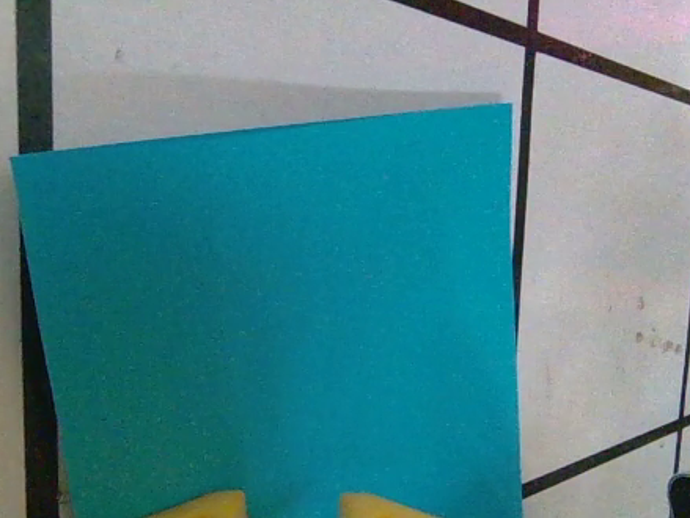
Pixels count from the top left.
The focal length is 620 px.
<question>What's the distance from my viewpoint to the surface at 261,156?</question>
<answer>The distance between the lens and the surface at 261,156 is 0.087 m.</answer>
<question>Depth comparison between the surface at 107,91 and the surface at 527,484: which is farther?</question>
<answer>Comparing the surface at 527,484 and the surface at 107,91, the more distant object is the surface at 527,484.</answer>
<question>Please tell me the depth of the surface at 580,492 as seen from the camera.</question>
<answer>The estimated depth of the surface at 580,492 from the camera is 0.166 m.</answer>
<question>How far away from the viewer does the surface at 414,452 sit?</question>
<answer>As far as I can tell, the surface at 414,452 is 0.114 m from the camera.</answer>
